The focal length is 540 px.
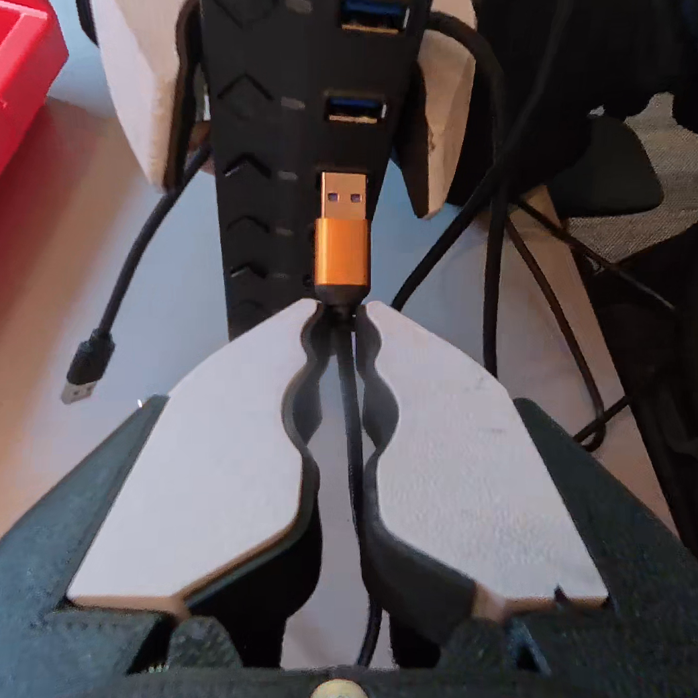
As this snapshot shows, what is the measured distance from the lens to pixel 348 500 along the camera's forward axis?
0.25m

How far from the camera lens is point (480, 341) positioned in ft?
0.96

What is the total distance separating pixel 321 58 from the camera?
0.375 feet

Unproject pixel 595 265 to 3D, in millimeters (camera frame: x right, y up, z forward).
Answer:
(158, 54, 348)

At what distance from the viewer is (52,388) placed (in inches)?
10.00

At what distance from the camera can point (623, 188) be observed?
425 millimetres

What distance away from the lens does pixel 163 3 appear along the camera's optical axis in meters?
0.11

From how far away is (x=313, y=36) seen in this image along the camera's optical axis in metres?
0.11

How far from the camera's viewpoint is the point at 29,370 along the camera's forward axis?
0.26 meters

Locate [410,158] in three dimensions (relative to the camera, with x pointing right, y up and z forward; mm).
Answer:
(16, 51, 143)

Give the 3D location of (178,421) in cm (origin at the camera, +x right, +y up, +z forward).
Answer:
(-2.8, -1.2, 8.9)

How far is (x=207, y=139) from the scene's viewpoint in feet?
0.48
